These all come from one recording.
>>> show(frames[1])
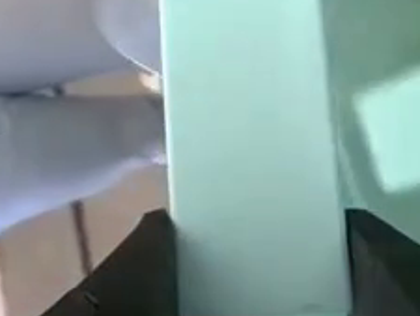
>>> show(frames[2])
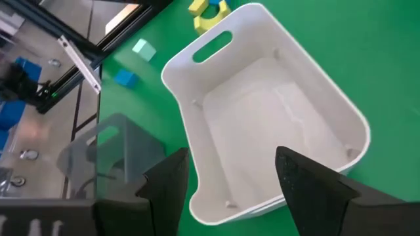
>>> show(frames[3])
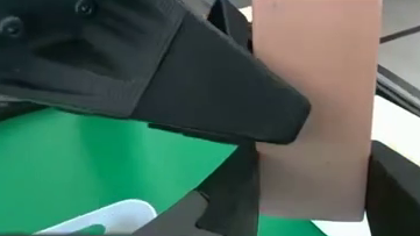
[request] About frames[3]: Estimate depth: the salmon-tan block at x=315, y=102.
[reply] 3.4 in.
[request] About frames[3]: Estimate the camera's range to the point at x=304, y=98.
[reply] 3.3 in.
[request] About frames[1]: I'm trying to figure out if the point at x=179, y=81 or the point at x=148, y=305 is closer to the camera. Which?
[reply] The point at x=148, y=305.
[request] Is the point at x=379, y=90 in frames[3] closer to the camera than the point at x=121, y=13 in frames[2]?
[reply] Yep.
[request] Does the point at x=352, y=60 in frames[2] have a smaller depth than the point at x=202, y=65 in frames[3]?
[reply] Nope.
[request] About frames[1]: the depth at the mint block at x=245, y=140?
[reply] 3.8 in.
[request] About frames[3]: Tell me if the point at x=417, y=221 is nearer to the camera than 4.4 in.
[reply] Yep.
